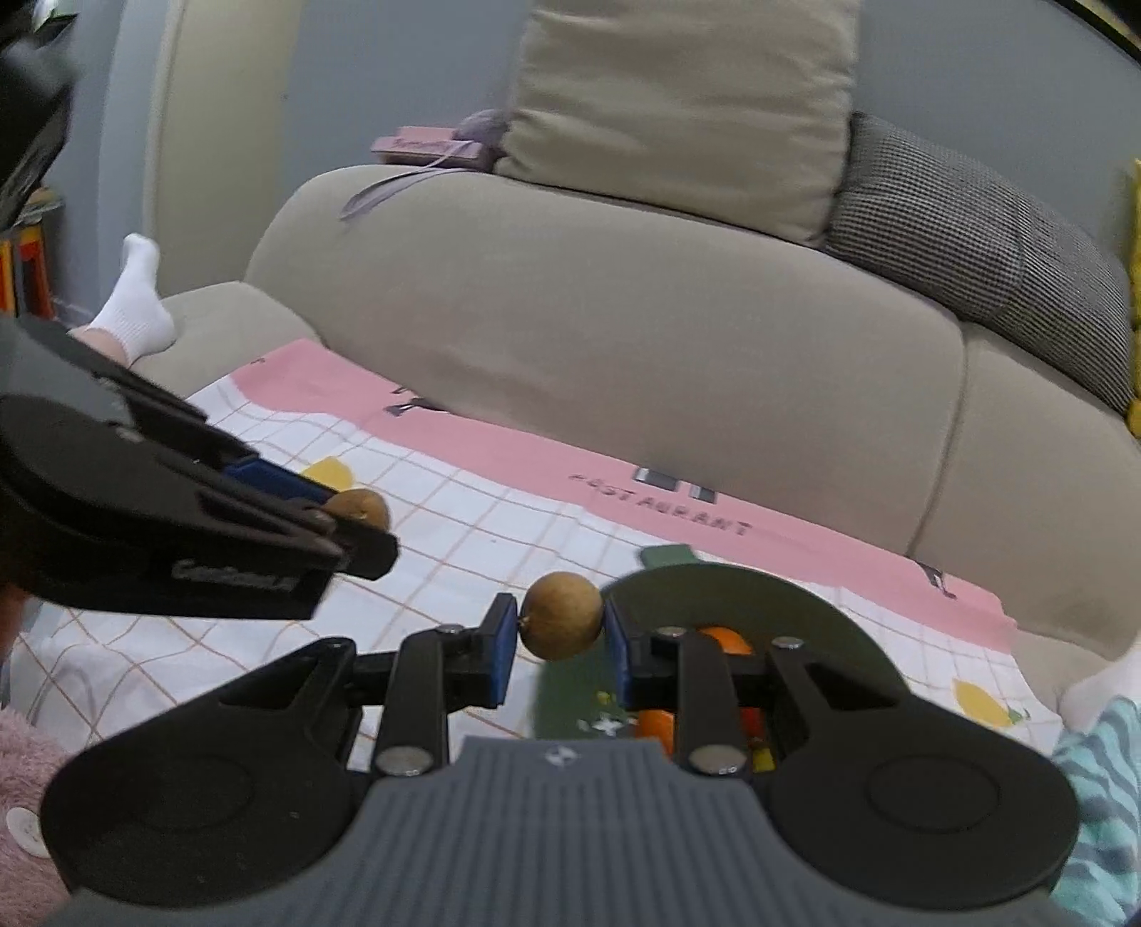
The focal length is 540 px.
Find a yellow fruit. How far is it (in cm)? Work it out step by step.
Position in the image: (560, 622)
Edge pixels: (560, 572), (560, 659)
Apparent size = 659 - 572 = 87 px
Physical size: about 2.3 cm
Depth = focal length * physical size / apparent size = 540 * 2.3 / 87 = 14.3 cm
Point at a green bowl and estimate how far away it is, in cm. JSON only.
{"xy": [762, 606], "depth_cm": 27.3}
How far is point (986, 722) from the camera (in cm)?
28.0
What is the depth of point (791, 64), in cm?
43.5
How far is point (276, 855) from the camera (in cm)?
3.7
